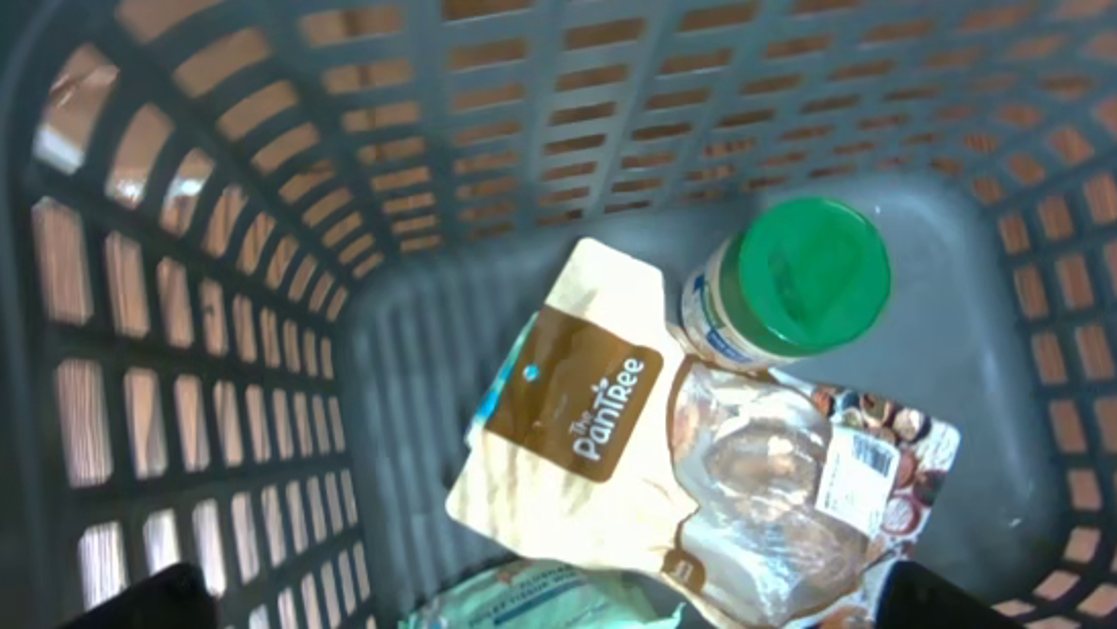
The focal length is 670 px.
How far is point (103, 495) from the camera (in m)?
0.14
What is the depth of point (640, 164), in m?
0.29
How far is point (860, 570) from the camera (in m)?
0.32
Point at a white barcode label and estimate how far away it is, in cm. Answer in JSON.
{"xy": [858, 478], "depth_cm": 32.4}
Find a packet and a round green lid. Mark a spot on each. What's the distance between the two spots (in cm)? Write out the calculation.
Packet: pixel (699, 476), depth ≈ 32.1 cm
Round green lid: pixel (813, 258), depth ≈ 27.6 cm
Offset across the image ≈ 10.4 cm
Depth offset = 32.1 - 27.6 = 4.5 cm
Straight-line distance = √(offset across the image² + depth offset²) = √(10.4² + 4.5²) = 11.3 cm
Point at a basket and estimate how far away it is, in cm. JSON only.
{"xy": [231, 205], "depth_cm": 21.3}
